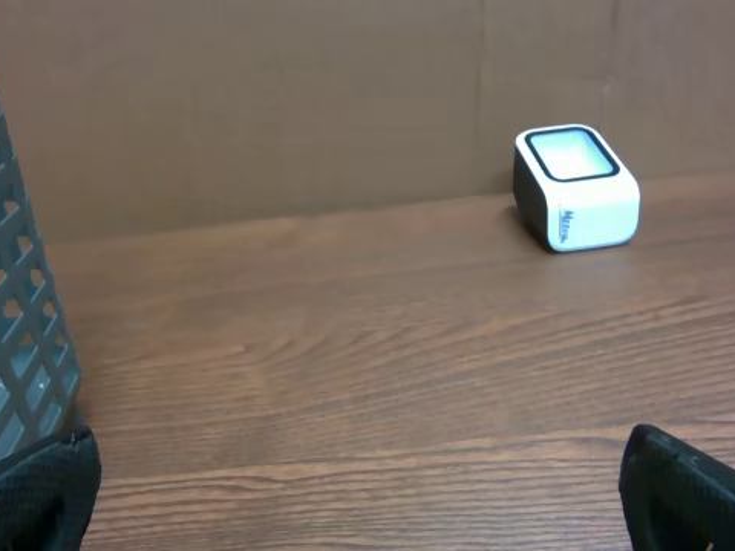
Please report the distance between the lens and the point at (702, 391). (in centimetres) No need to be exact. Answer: 32 cm
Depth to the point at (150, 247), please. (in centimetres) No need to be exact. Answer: 59 cm
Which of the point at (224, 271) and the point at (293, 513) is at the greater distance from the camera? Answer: the point at (224, 271)
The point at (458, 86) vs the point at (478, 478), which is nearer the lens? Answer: the point at (478, 478)
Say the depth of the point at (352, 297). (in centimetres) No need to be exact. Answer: 45 cm
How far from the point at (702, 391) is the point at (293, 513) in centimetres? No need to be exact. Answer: 27 cm
